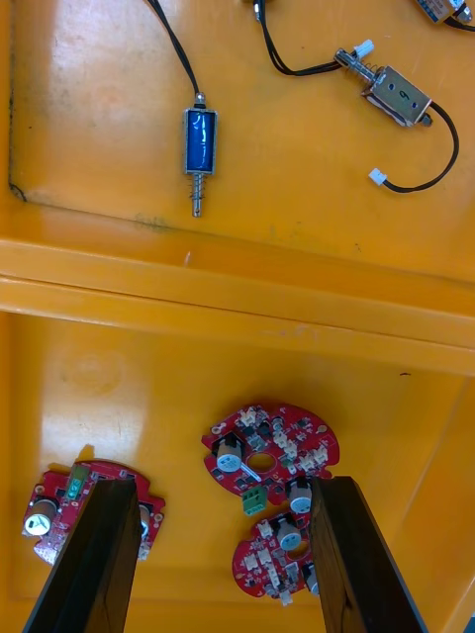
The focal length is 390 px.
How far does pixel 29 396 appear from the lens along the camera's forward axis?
0.246 m

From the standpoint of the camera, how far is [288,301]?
6.60 inches

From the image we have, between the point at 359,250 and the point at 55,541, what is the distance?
0.288m

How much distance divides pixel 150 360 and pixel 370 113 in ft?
0.616

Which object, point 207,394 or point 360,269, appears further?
point 207,394

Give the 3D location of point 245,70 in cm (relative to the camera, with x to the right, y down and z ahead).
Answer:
(0.9, -11.8, 19.2)

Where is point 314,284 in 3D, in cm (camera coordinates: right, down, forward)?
(3.9, -1.0, 17.6)

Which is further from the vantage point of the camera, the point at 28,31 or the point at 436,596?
the point at 436,596

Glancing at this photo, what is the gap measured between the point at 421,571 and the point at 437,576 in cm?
1.8

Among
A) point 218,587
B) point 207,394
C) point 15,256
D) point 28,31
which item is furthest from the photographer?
point 218,587

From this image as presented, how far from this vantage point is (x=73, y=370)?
24.1 cm

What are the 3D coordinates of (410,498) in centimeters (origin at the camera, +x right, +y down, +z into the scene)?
(14.4, 15.2, 30.4)

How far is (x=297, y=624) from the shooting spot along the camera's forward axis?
1.080ft

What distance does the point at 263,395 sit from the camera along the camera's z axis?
259mm

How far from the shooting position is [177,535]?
0.973 feet

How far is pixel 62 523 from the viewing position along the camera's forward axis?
270 millimetres

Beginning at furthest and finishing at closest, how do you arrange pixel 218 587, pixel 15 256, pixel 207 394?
pixel 218 587
pixel 207 394
pixel 15 256

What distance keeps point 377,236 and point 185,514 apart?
0.784 feet

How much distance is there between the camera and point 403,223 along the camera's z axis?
22.7cm

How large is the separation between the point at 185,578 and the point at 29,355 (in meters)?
0.225

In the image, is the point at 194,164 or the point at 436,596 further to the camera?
the point at 436,596

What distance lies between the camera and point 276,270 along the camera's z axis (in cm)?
18.4

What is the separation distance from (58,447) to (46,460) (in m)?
0.015
